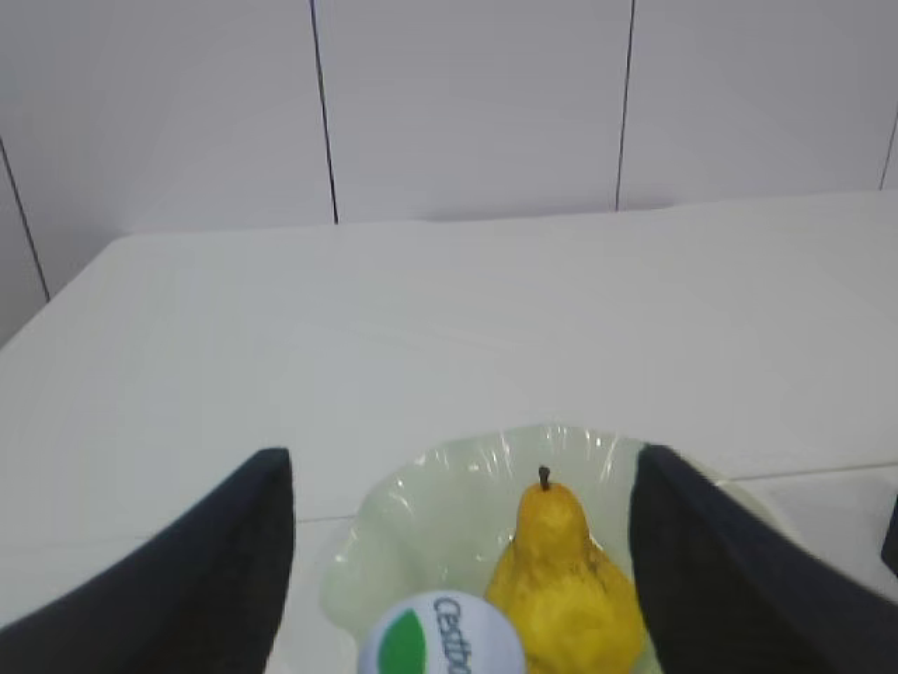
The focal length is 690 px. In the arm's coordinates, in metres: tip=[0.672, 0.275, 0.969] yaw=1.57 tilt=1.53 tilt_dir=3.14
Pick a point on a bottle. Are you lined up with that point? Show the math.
Bottle: pixel (446, 632)
Going straight down, the gripper lands at: (459, 639)
Error right in the image: about -0.003 m
Error up in the image: about 0.002 m
Image right, in the arm's axes = (cos(yaw), sin(yaw)) = (cos(1.57), sin(1.57)) = (0.001, 1.000)
Image up, in the arm's axes = (-sin(yaw), cos(yaw)) = (-1.000, 0.001)
Move = error right * image right + error up * image up = -0.003 * (0.001, 1.000) + 0.002 * (-1.000, 0.001) = (-0.002, -0.003) m
Target = tip + move = (0.672, 0.275) + (-0.002, -0.003) = (0.670, 0.272) m
Distance to move = sqrt((-0.002)^2 + (-0.003)^2) = 0.004 m
Lined up (within 0.02 m)? 0.004 < 0.02, so yes
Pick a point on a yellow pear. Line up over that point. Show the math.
Yellow pear: pixel (568, 603)
Going straight down, the gripper lands at: (459, 639)
Error right in the image: about 0.048 m
Error up in the image: about 0.121 m
Image right, in the arm's axes = (cos(yaw), sin(yaw)) = (cos(1.57), sin(1.57)) = (0.001, 1.000)
Image up, in the arm's axes = (-sin(yaw), cos(yaw)) = (-1.000, 0.001)
Move = error right * image right + error up * image up = 0.048 * (0.001, 1.000) + 0.121 * (-1.000, 0.001) = (-0.121, 0.048) m
Target = tip + move = (0.672, 0.275) + (-0.121, 0.048) = (0.551, 0.323) m
Distance to move = sqrt((-0.121)^2 + 0.048^2) = 0.130 m
Lined up before moving (within 0.02 m)? 0.130 >= 0.02, so no
